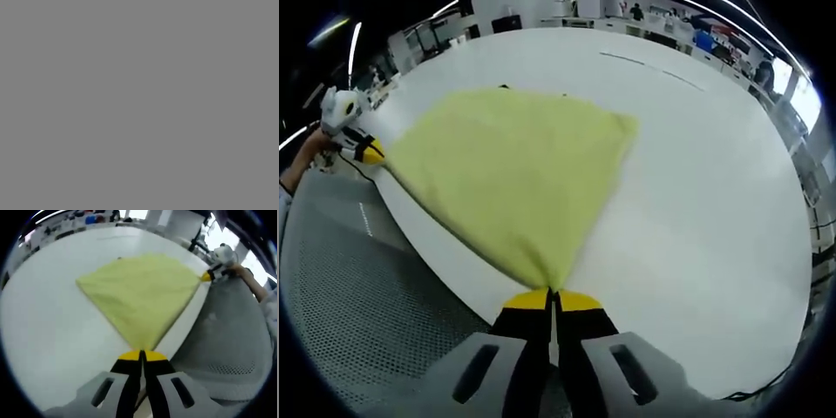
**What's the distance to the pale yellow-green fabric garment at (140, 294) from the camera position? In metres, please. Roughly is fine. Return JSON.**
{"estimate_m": 0.17}

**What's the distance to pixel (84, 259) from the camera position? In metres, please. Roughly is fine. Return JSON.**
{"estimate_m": 0.22}

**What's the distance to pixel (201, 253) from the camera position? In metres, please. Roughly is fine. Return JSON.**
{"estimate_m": 1.57}

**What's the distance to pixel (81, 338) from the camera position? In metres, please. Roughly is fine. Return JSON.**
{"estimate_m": 0.11}

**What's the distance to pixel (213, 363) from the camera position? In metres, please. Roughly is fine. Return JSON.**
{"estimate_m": 0.14}

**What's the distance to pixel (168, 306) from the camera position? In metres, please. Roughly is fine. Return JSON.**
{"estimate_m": 0.17}

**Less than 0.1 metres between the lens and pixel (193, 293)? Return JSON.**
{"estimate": false}

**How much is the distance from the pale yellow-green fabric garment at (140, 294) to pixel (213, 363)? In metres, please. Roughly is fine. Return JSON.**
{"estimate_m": 0.23}

